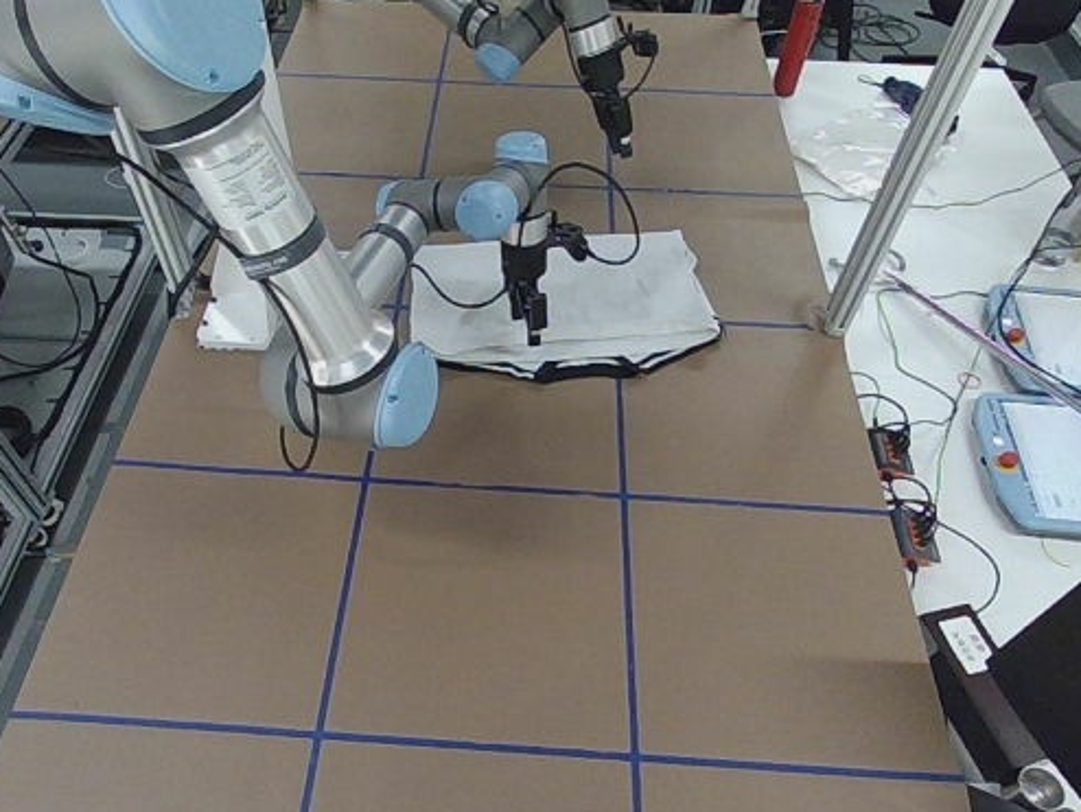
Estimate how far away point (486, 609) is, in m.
1.125
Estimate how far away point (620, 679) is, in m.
1.066
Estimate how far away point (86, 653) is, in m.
1.088
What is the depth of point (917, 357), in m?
1.560
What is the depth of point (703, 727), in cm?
103.1
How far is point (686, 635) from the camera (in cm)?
110.9
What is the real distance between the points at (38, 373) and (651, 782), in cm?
219.2
